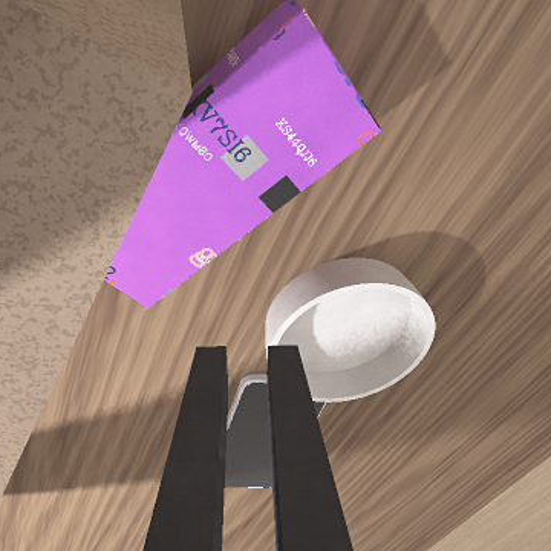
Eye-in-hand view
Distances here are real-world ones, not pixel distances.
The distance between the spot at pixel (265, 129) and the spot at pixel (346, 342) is 0.180m.
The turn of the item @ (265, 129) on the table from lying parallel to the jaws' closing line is 38°.
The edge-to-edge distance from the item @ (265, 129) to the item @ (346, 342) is 0.061m.
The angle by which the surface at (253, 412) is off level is 0°.
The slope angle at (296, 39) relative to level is 0°.
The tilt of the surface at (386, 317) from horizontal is 0°.
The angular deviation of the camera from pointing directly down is 40°.
